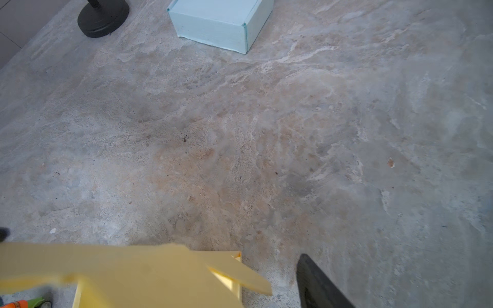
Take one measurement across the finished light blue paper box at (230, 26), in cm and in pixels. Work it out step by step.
Actual span ≈ 16.0 cm
Opposite edges: (174, 26), (262, 26)
Span in the image = 262 − 174 = 88 px
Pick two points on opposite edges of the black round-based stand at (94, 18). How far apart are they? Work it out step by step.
Actual span ≈ 10.3 cm
Opposite edges: (77, 18), (125, 18)
Span in the image = 125 − 77 = 48 px
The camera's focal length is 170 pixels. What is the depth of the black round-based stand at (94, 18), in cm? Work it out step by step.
Distance from the camera = focal length × actual span ÷ span in the image = 170 × 10.3 ÷ 48 = 36.5 cm
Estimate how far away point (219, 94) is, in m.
0.273
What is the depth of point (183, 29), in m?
0.314
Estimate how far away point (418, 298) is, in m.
0.160
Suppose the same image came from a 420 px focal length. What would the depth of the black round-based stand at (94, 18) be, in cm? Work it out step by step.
Distance from the camera = focal length × actual span ÷ span in the image = 420 × 10.3 ÷ 48 = 90.1 cm
